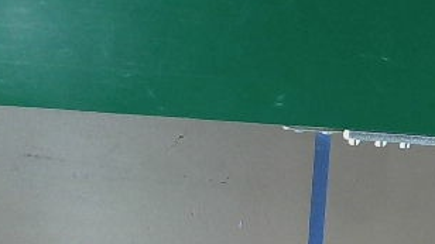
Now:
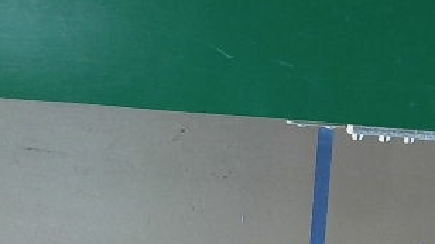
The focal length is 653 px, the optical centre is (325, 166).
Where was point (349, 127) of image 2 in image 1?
[346, 133]
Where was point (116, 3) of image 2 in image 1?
[114, 11]
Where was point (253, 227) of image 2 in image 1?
[251, 233]
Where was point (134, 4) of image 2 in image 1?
[133, 13]
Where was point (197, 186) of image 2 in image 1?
[195, 192]
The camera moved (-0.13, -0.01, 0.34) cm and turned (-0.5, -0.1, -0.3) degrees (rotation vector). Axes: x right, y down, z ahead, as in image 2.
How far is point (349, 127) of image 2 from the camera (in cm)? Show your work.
Match in image 1: (346, 133)
Lens distortion: small
With the camera's turn undone = (346, 133) rotated by (0.5, 0.1, 0.3) degrees = (347, 127)
Parallax in x = 347 - 349 = -2 px, too small to triangulate
Estimated depth ≈ 35.1 cm
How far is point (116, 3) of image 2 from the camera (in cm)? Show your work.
Match in image 1: (114, 11)
Lens distortion: small
With the camera's turn undone = (114, 11) rotated by (0.5, 0.1, 0.3) degrees = (116, 4)
Parallax in y = 4 - 3 = 1 px, too small to triangulate
Estimated depth ≈ 33.4 cm
